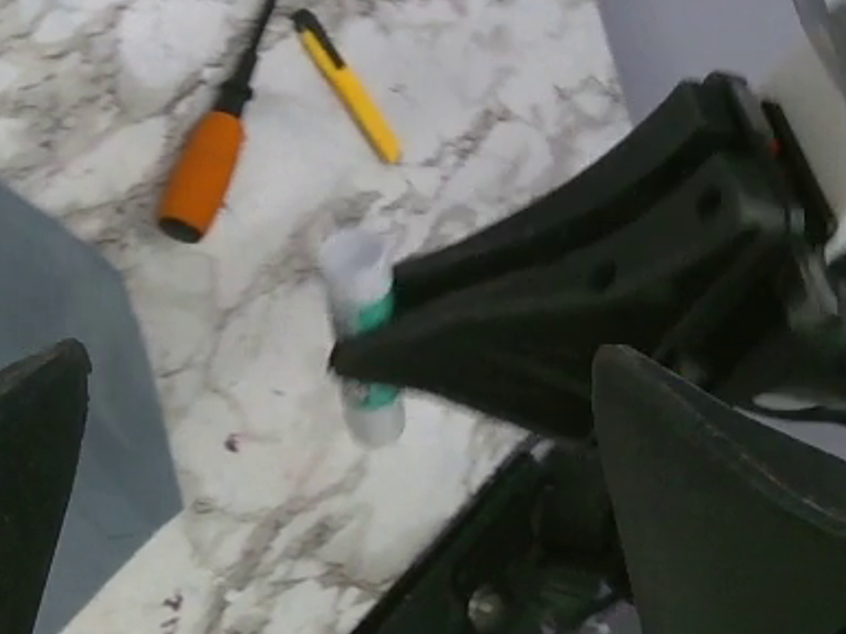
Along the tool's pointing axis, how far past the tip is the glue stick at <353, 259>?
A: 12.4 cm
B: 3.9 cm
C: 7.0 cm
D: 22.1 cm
C: 7.0 cm
